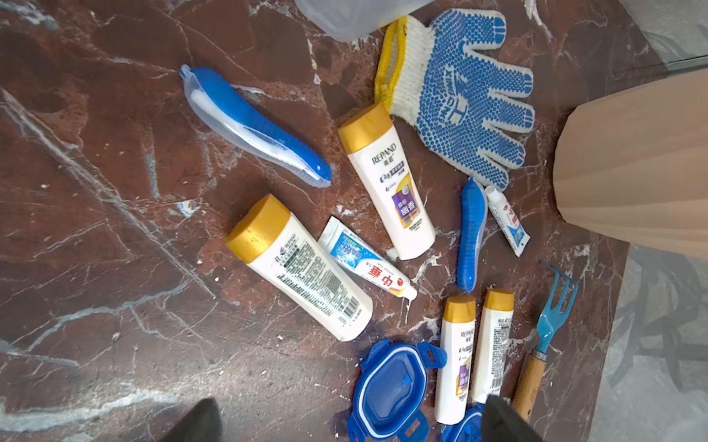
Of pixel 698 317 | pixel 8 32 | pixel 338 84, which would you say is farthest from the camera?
pixel 698 317

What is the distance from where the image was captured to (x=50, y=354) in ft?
0.567

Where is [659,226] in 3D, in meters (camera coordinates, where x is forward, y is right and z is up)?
(0.343, 0.312, -0.006)

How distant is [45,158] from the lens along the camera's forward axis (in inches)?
6.44

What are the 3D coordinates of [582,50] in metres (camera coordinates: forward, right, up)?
(0.437, 0.296, 0.206)

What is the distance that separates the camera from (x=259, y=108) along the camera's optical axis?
0.719 ft

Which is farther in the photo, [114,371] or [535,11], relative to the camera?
[535,11]

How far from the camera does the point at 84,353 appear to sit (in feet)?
0.594

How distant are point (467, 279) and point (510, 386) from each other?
199mm

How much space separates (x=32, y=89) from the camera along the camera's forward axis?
158mm

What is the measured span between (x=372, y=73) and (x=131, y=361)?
0.249 meters

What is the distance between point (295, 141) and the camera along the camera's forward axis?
0.221 metres

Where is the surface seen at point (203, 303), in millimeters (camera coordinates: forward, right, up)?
(213, -97, -50)

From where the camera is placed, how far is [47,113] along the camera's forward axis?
162 millimetres

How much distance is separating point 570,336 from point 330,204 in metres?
0.486

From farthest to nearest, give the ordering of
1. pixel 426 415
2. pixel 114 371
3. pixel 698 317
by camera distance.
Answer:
pixel 698 317 > pixel 426 415 > pixel 114 371

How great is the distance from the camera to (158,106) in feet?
0.617

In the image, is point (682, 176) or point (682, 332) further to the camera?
point (682, 332)

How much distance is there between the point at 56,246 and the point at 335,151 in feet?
0.576

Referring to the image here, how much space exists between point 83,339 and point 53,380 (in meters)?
0.023

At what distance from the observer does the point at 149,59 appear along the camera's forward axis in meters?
0.183

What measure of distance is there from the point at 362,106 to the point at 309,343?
7.10 inches

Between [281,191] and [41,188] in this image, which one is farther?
[281,191]
